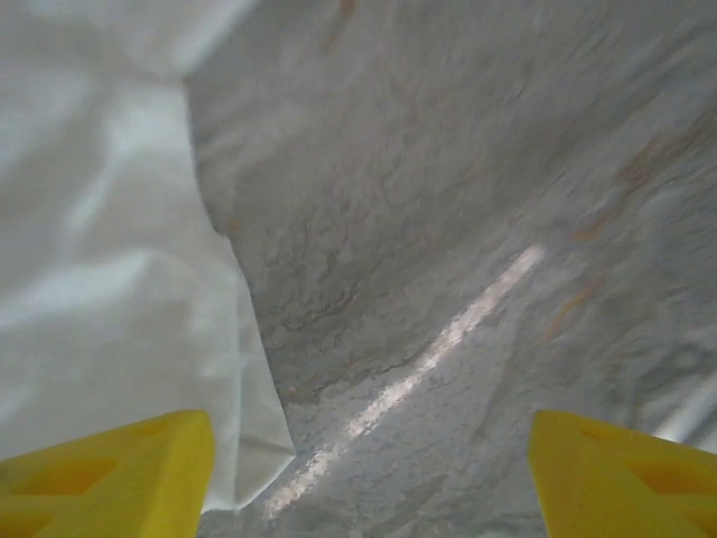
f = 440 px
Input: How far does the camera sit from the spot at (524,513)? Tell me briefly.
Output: 168 mm.
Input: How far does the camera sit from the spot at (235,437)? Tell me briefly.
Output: 150 mm.
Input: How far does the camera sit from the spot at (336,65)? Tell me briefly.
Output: 145 mm.
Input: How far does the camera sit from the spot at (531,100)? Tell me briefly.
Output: 155 mm.
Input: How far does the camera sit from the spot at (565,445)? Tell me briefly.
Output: 78 mm.
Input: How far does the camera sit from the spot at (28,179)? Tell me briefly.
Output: 135 mm.
